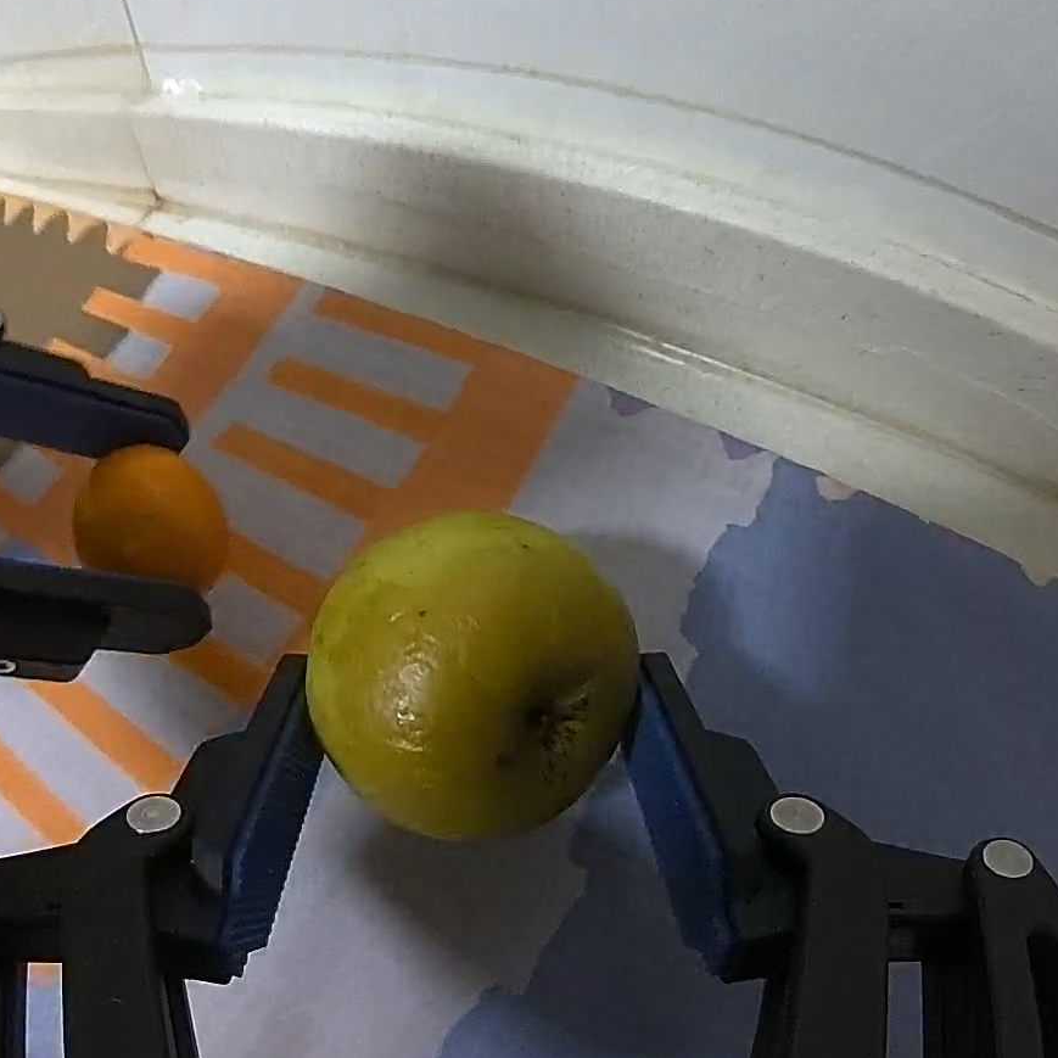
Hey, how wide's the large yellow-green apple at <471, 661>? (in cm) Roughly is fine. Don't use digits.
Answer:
Five centimetres.
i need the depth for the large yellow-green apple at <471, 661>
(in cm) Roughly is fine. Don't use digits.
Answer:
Nine centimetres.
